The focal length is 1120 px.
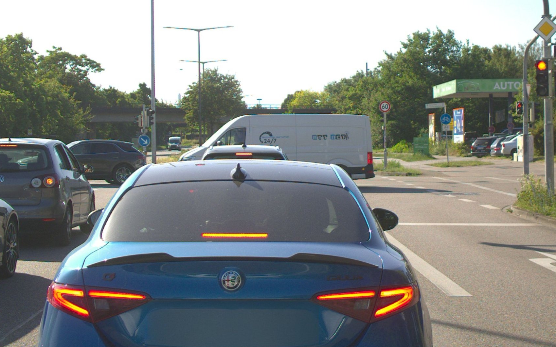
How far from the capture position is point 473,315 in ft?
33.0

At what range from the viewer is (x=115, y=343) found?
463cm

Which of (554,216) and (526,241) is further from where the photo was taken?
(554,216)

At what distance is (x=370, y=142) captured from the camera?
126ft

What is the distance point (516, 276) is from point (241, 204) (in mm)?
8782

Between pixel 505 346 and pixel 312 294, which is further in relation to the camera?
pixel 505 346

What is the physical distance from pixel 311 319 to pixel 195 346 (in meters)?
0.50

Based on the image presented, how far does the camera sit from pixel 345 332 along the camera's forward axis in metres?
4.65

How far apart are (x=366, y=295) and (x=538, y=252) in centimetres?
1201

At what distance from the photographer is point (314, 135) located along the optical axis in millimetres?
38058

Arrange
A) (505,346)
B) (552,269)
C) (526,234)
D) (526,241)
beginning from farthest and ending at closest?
(526,234), (526,241), (552,269), (505,346)

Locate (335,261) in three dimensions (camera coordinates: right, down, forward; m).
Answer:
(0.25, 0.37, 4.81)

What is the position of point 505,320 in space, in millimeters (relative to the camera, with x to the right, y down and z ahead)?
(1995, 1277, 9830)

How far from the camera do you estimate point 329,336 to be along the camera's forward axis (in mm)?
4644

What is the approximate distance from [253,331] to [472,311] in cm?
590

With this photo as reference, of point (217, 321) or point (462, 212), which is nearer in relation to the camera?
point (217, 321)

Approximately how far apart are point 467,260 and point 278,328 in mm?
10584

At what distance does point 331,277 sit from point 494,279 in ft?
28.2

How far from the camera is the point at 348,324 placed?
4.62 meters

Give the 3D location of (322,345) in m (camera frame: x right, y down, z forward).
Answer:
(0.18, 0.70, 4.61)

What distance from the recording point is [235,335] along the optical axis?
182 inches

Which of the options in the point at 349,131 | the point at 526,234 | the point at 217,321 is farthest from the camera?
the point at 349,131

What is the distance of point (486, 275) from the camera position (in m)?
13.2
